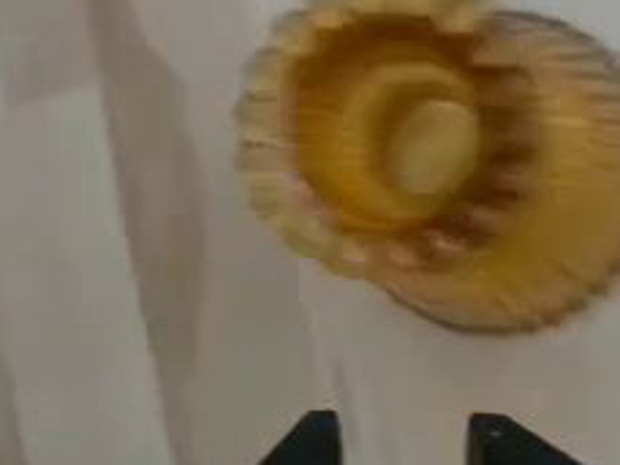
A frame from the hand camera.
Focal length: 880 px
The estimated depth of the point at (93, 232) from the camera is 231 mm.
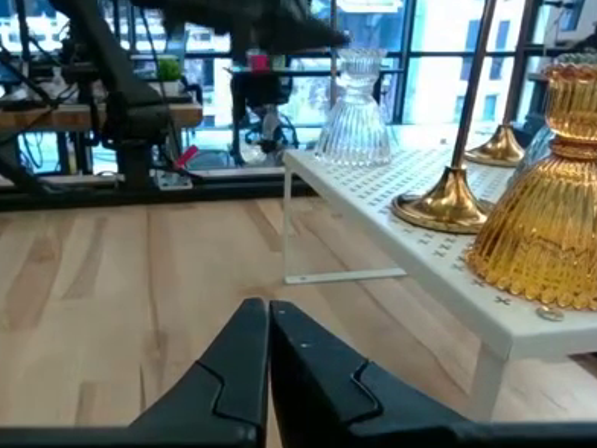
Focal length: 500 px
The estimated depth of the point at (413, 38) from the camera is 3695 mm.
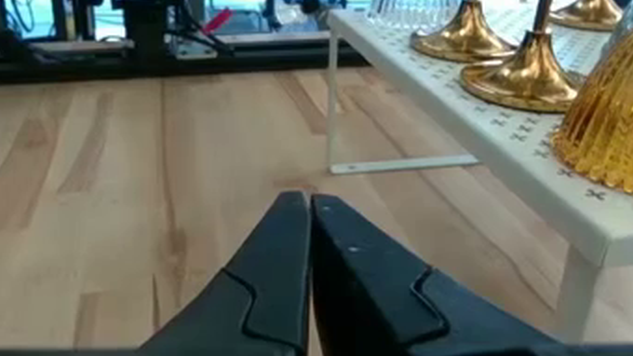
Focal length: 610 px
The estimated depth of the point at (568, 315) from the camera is 212 mm.
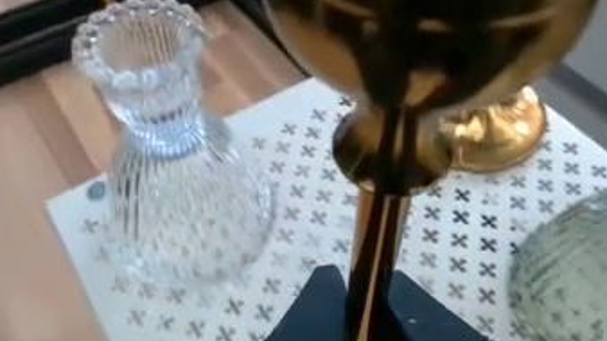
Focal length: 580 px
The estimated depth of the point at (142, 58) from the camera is 179 mm.
